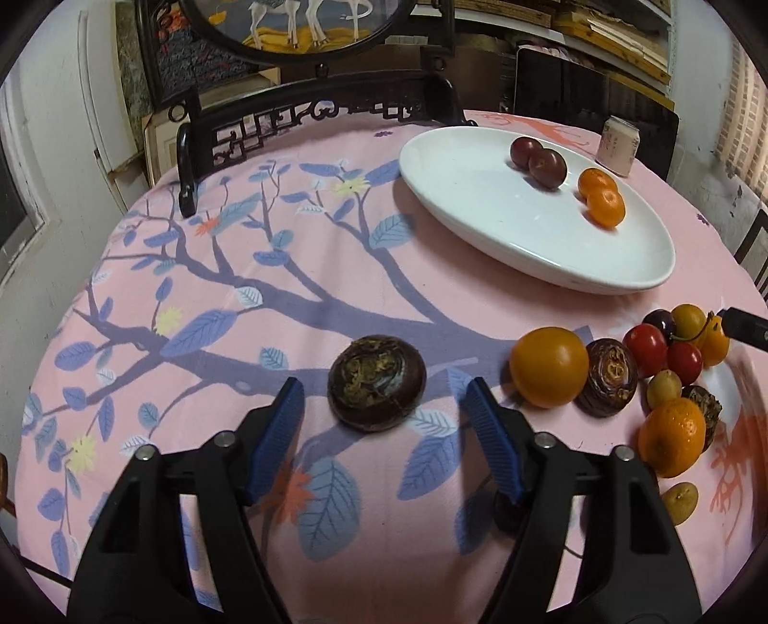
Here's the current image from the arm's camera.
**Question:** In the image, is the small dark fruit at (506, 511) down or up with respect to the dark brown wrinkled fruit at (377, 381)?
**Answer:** down

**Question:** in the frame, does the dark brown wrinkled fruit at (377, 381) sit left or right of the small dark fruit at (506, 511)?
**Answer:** left

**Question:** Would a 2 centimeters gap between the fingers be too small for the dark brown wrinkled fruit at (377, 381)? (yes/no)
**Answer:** Yes.

